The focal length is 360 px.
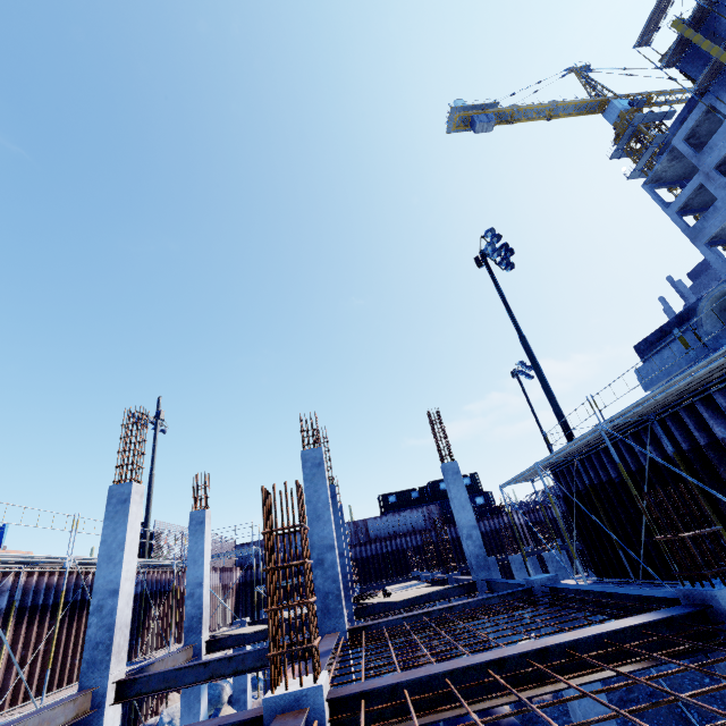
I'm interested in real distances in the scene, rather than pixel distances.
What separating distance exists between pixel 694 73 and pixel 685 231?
1206cm

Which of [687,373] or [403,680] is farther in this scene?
[687,373]

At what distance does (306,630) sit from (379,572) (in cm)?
2474

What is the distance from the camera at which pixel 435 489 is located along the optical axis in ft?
140

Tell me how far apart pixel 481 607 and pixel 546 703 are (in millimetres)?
6028

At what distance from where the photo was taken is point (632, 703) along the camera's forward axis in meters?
9.15

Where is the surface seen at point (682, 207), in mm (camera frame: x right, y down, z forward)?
(28590, -13965, 32500)

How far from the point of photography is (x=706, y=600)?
164 inches

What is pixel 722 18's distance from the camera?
26.5m

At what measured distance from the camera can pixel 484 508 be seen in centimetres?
3925

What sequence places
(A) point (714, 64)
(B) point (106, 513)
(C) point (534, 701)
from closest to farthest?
(B) point (106, 513)
(C) point (534, 701)
(A) point (714, 64)

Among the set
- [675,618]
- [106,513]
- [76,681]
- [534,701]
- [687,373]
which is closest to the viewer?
[675,618]

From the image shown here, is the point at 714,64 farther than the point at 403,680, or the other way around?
the point at 714,64

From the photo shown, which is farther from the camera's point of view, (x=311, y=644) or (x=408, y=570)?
(x=408, y=570)

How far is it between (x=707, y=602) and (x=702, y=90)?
40110 millimetres

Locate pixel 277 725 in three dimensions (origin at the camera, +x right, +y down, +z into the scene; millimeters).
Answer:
(-776, 3286, 3291)

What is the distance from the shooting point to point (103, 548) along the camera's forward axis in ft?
28.7

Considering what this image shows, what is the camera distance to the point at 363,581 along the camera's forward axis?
33.9 m

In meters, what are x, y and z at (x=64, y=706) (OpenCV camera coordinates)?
(-5.56, 6.39, 6.76)

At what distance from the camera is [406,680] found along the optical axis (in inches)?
149

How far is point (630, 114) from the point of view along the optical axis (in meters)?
46.4

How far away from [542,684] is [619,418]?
7159 millimetres

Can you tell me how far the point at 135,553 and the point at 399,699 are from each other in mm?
8207
